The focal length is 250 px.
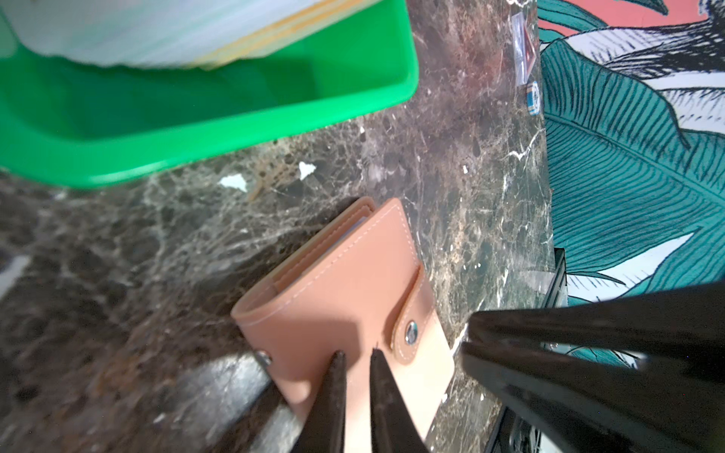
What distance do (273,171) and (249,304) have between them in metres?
0.043

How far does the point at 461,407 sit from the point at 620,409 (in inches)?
6.22

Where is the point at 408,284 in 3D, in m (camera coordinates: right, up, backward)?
(0.025, -0.028, -0.118)

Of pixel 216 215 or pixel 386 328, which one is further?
pixel 386 328

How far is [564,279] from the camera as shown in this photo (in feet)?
1.672

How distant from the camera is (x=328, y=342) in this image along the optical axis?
0.089m

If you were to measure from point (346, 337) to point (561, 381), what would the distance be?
67 millimetres

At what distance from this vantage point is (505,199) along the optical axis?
10.57 inches

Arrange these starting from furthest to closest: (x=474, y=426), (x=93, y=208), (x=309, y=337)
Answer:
1. (x=474, y=426)
2. (x=309, y=337)
3. (x=93, y=208)

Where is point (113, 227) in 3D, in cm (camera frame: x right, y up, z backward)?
(-6.0, -0.2, -6.3)

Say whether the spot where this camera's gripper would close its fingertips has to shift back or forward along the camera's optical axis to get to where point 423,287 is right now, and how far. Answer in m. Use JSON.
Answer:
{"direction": "forward", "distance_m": 0.029}

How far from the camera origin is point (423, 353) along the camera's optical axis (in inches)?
4.89

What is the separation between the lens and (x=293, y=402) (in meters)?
0.084

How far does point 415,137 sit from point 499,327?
0.104m

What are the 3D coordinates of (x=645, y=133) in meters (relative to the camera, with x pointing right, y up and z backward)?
(0.448, 0.123, -0.391)

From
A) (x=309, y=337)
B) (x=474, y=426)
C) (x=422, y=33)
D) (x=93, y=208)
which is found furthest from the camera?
(x=474, y=426)

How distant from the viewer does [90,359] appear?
0.199 feet

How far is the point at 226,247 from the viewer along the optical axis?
3.20 inches

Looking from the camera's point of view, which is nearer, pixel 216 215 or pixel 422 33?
pixel 216 215

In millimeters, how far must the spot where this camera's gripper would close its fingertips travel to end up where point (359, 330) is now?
11

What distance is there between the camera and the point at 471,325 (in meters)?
0.107

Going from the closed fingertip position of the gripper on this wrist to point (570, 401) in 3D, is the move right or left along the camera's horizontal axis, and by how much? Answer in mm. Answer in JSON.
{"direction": "right", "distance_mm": 64}

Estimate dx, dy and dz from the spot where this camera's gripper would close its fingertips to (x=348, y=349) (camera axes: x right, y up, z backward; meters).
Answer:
(-0.002, 0.005, -0.002)

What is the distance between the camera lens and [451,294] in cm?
18.6

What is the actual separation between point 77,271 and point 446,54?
0.219 meters

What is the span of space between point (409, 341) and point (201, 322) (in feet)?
0.269

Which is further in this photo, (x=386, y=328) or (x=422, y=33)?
(x=422, y=33)
